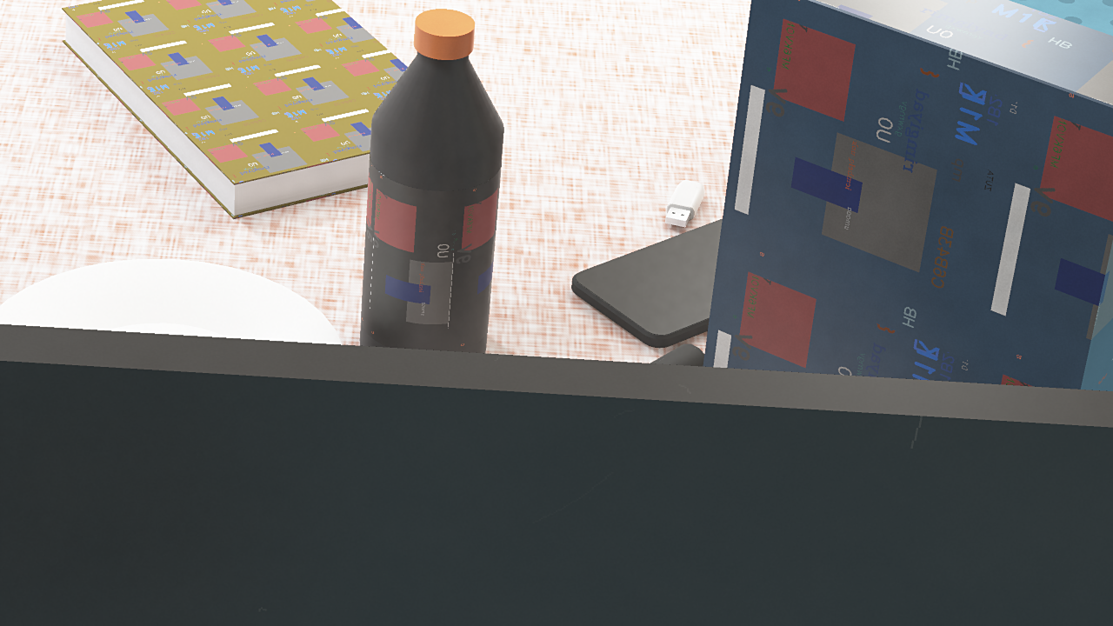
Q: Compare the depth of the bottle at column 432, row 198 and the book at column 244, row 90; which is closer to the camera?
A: bottle
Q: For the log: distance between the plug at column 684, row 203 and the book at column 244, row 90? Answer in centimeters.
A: 27
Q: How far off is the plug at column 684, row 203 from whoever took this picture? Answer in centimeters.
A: 168
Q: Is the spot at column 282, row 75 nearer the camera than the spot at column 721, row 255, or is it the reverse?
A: spot at column 721, row 255
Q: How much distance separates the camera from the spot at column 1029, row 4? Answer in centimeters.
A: 375
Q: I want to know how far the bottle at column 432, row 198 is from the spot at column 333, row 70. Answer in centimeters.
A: 31
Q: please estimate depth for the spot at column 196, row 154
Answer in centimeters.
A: 167
